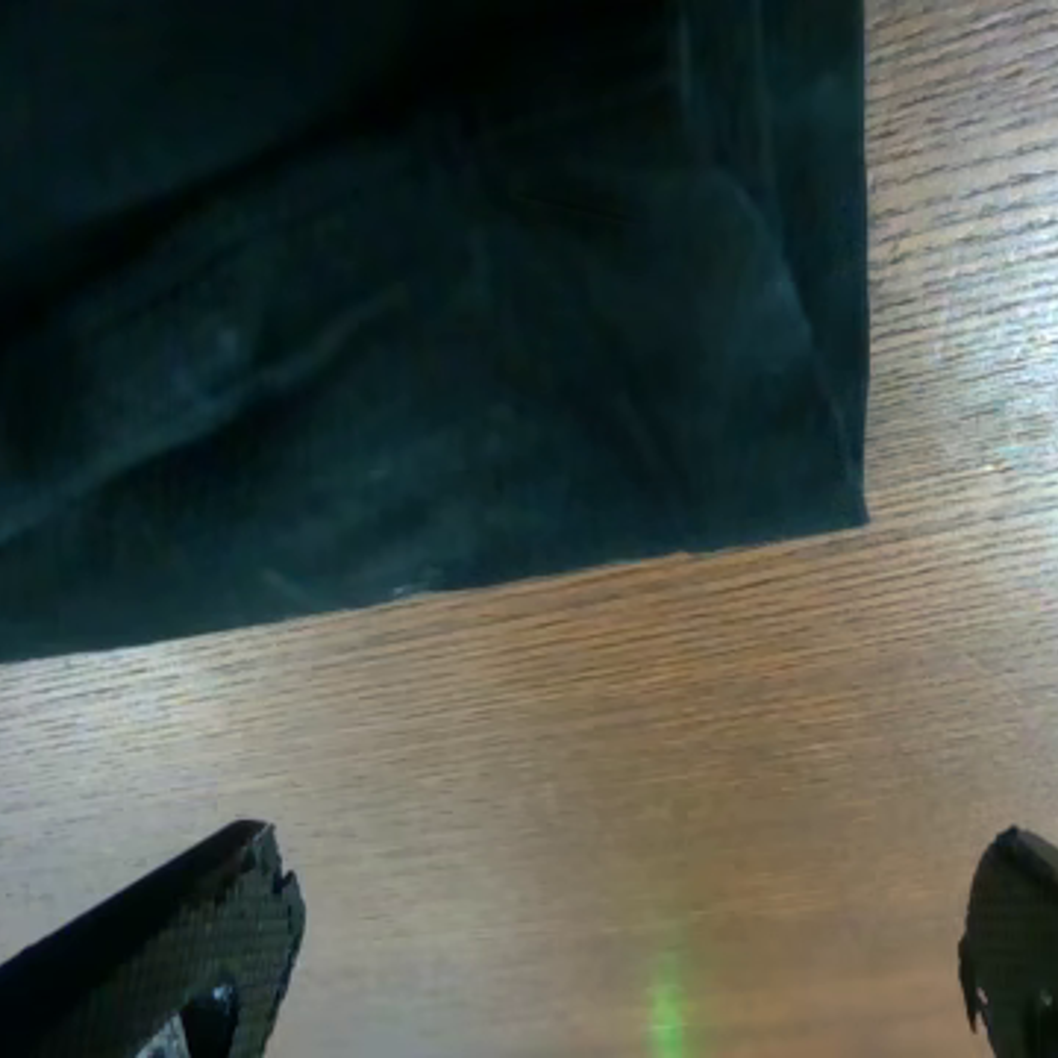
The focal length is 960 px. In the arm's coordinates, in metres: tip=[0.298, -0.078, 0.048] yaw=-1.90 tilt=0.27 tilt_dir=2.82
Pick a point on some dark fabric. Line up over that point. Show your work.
Dark fabric: at (260, 310)
Where the gripper would land: (633, 555)
Gap right in the image ≈ -0.043 m
Gap up in the image ≈ 0.036 m
Image right, in the arm's axes = (cos(yaw), sin(yaw)) = (cos(-1.90), sin(-1.90)) = (-0.323, -0.946)
Image up, in the arm's axes = (-sin(yaw), cos(yaw)) = (0.946, -0.323)
Move = gap right × image right + gap up × image up = -0.043 × (-0.323, -0.946) + 0.036 × (0.946, -0.323) = (0.048, 0.029) m
Goal = tip + move = (0.298, -0.078) + (0.048, 0.029) = (0.346, -0.049) m
Length of the move = √(0.048² + 0.029²) = 0.056 m
Lined up already (within 0.02 m)? 0.056 ≥ 0.02, so no
